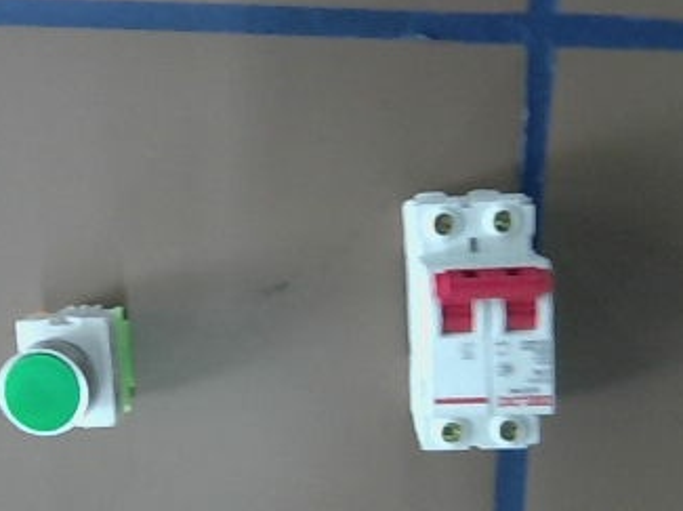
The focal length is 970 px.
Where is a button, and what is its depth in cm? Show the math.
Location: (64, 381)
Endpoints: (10, 359), (74, 423)
Apparent size = √((74 - 10)² + (423 - 359)²) = 91 px
Real size ≈ 2.7 cm
Depth = focal length × real size / apparent size = 970 × 2.7 / 91 = 28.8 cm
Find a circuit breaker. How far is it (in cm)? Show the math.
Location: (482, 322)
Endpoints: (475, 192), (485, 448)
Apparent size = √((485 - 475)² + (448 - 192)²) = 256 px
Real size ≈ 8.1 cm
Depth = focal length × real size / apparent size = 970 × 8.1 / 256 = 30.7 cm
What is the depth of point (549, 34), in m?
0.322
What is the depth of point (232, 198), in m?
0.339
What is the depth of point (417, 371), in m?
0.325
